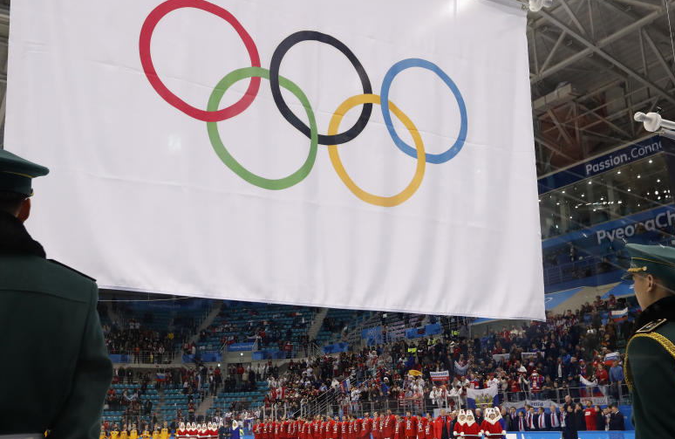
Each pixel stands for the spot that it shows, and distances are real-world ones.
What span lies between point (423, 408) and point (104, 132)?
13717 mm

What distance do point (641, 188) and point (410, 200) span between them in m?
5.17

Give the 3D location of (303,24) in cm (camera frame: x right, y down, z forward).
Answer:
(-14, -79, 270)

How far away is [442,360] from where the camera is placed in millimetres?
19322

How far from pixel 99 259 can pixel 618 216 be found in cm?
510

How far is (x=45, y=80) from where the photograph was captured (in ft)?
6.97

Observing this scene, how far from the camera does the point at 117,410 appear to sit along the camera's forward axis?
84.7 feet

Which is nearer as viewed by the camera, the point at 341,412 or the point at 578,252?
the point at 578,252

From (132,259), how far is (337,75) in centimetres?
114

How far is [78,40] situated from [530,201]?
6.68 feet

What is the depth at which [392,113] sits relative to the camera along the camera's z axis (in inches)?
111

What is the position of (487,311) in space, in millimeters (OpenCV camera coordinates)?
(641, 394, 2866)

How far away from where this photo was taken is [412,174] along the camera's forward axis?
280 cm

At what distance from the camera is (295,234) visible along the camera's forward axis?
248 cm

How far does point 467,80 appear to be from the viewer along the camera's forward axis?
10.1 feet

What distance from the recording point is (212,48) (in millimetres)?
2448

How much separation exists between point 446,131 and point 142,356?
1120 inches

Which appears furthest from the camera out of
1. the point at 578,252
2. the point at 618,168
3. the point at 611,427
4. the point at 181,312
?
the point at 181,312

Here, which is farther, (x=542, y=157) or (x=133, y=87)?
(x=542, y=157)

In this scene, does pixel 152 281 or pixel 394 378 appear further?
pixel 394 378

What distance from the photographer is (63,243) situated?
2060mm

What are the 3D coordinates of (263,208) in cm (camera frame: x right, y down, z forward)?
(-27, -4, 243)

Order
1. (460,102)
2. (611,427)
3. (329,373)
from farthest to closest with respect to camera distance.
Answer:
1. (329,373)
2. (611,427)
3. (460,102)
